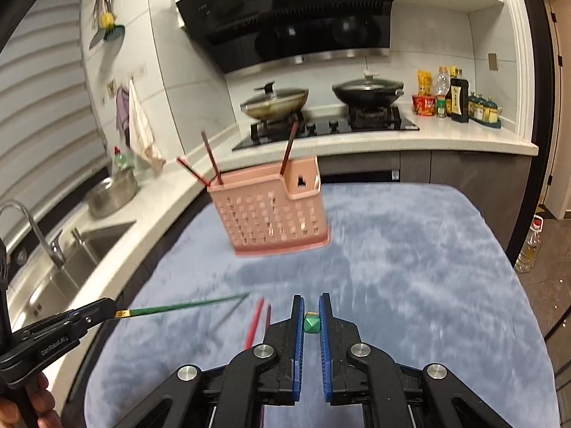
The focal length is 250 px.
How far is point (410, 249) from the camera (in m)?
0.374
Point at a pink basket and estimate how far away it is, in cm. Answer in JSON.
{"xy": [270, 213], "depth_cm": 39.4}
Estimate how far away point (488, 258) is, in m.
0.324
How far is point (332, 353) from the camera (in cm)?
7.5
